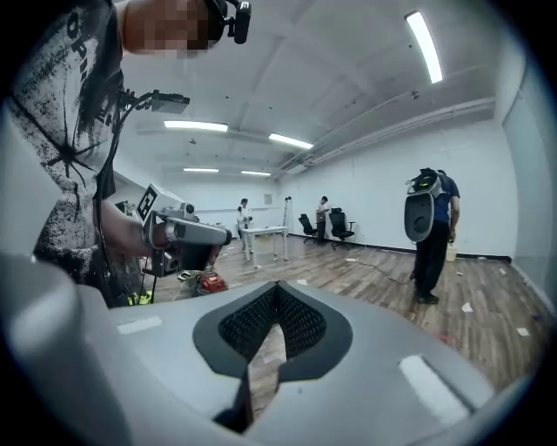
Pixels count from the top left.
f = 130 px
> Does the spot at pixel 320,137 or the spot at pixel 337,273 sit farther from the camera?
The spot at pixel 320,137.
> Which is nearer to us in this shot, the spot at pixel 351,253 or the spot at pixel 171,156?
The spot at pixel 351,253.
> Can you tell how far the spot at pixel 324,212 is from the camera?
~4.09 m.
> Let me know the depth of the spot at pixel 283,145.
~3.99 m.
> Find the distance between the spot at pixel 241,155 and the spot at pixel 320,137.
~2.80 m.
> Check whether the distance from the camera to the spot at pixel 241,155 is below 10 m.
Yes.
> Straight-line distance, the spot at pixel 171,156 to the spot at pixel 324,212?
~5.52 m.
